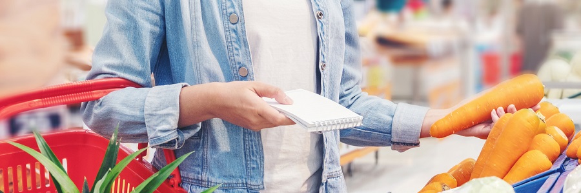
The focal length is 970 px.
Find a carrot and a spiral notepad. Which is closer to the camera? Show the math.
Carrot: pixel (490, 101), depth: about 176.9 cm
Spiral notepad: pixel (315, 112), depth: about 154.4 cm
Comparison: 154.4 < 176.9
Answer: spiral notepad
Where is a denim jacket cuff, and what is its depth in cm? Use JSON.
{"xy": [163, 116], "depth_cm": 162.8}
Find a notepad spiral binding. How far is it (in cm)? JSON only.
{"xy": [337, 124], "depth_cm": 153.0}
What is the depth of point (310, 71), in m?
1.803
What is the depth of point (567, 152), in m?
1.696
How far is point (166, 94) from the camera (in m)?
1.629
